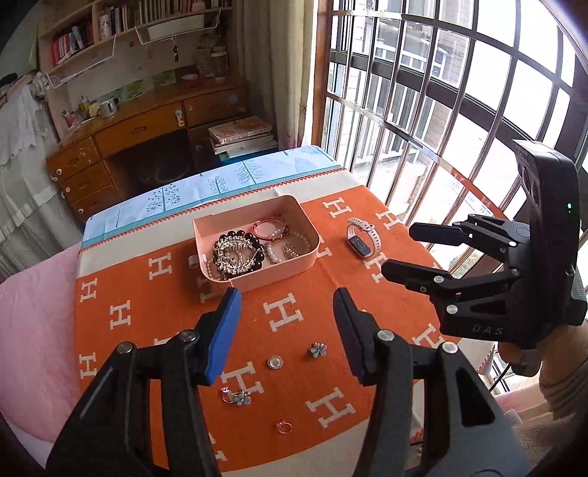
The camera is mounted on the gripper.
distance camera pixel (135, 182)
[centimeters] I'd estimate 119.7 cm.
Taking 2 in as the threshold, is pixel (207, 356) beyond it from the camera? Yes
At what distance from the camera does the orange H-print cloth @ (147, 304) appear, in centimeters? The depth is 29.4 cm.
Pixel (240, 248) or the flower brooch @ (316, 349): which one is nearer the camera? Pretty sure it's the flower brooch @ (316, 349).
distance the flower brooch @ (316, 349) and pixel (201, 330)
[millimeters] Close to 219 mm.
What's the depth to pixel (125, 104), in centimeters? The depth is 97.2 cm.
